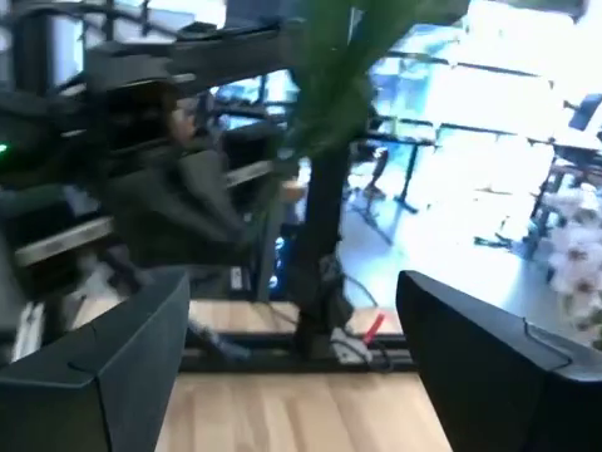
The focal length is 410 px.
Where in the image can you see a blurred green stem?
(329, 75)

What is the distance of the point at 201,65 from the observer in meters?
0.323

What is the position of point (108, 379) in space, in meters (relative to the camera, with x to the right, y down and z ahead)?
(-0.028, 0.022, 0.057)

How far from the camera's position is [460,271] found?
10.477ft

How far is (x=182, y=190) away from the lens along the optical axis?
0.245 meters

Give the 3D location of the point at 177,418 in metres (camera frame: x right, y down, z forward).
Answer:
(-0.150, 0.233, 0.482)

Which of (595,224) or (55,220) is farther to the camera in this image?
(595,224)

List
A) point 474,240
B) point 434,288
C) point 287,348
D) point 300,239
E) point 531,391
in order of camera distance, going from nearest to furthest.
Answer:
point 531,391 < point 434,288 < point 300,239 < point 287,348 < point 474,240

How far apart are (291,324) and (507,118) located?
4486 mm

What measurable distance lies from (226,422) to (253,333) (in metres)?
0.169

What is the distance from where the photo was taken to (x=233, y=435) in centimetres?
47.6

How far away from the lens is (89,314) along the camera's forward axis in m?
0.635

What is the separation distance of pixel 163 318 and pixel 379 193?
4554mm

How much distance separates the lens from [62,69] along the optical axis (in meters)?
0.373

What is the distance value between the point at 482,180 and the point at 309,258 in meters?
4.451

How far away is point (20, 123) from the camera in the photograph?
25.8 centimetres

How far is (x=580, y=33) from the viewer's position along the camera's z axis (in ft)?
13.625

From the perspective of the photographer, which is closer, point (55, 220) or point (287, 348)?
point (55, 220)
